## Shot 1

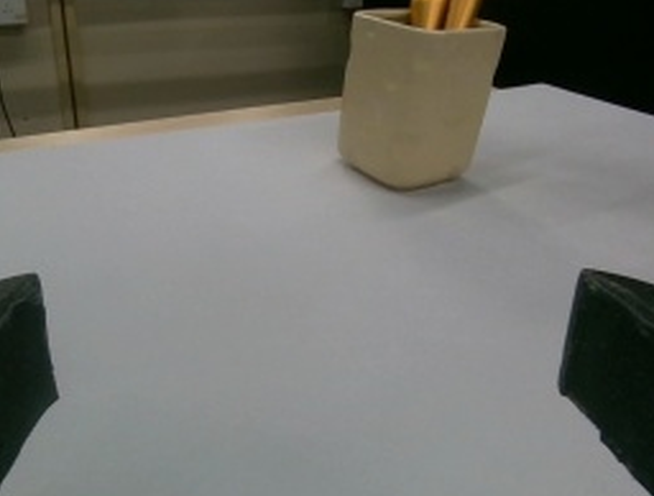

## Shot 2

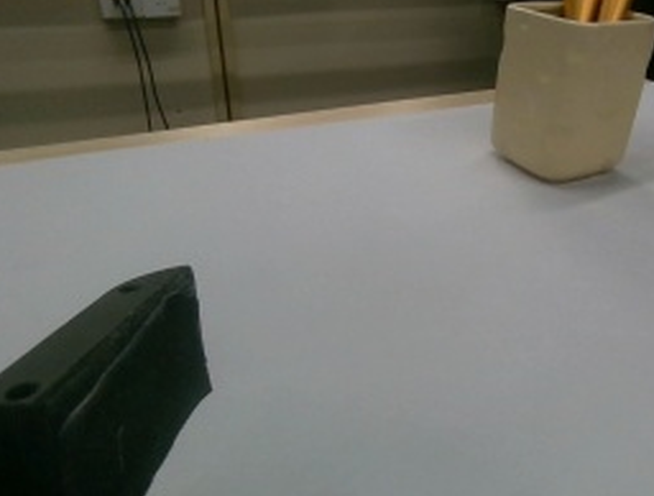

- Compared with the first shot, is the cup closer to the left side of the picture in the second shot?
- no
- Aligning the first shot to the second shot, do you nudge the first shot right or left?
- right
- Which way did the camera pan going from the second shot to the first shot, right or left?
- right
